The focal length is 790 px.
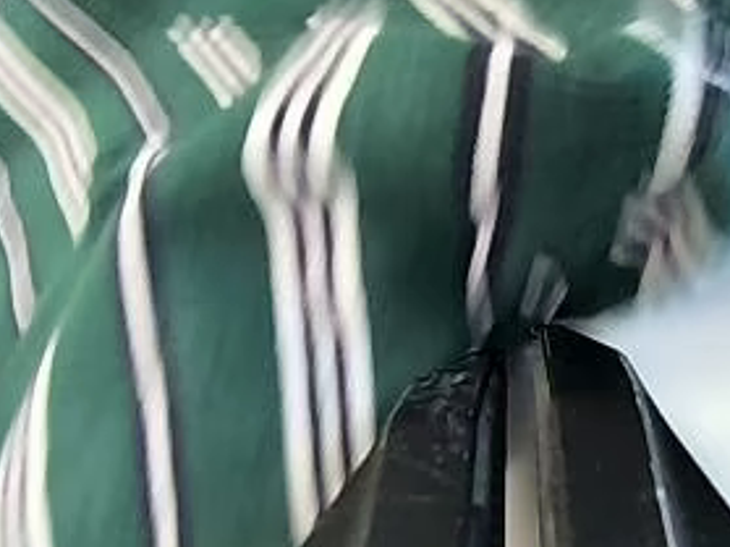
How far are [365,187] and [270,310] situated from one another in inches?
0.71

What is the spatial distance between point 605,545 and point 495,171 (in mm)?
39

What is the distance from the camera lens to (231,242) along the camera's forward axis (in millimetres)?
92

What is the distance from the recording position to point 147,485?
94 mm

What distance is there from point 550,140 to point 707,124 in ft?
0.054

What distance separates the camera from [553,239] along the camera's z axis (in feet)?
0.276

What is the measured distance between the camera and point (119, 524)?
9.5 cm

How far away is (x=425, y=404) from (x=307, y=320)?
0.83 inches

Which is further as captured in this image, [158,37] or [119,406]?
[158,37]

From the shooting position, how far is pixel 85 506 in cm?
9.7

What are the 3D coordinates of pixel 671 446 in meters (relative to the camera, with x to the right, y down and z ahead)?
(0.027, 0.015, 0.067)

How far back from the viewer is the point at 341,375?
0.291ft

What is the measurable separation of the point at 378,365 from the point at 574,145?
0.032 meters

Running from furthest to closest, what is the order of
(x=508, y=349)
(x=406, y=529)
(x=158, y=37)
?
1. (x=158, y=37)
2. (x=508, y=349)
3. (x=406, y=529)

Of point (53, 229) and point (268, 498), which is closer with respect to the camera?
point (268, 498)

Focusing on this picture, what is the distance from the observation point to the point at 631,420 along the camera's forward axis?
0.068 meters

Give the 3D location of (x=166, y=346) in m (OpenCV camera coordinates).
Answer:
(-0.023, 0.009, 0.095)

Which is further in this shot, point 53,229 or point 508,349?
point 53,229

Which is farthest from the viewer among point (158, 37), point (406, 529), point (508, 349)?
point (158, 37)

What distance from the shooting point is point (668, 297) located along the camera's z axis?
0.311 ft

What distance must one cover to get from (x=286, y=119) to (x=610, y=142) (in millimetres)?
36

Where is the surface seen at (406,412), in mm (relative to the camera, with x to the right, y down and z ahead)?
(4, 13, 72)

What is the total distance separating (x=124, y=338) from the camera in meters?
0.097
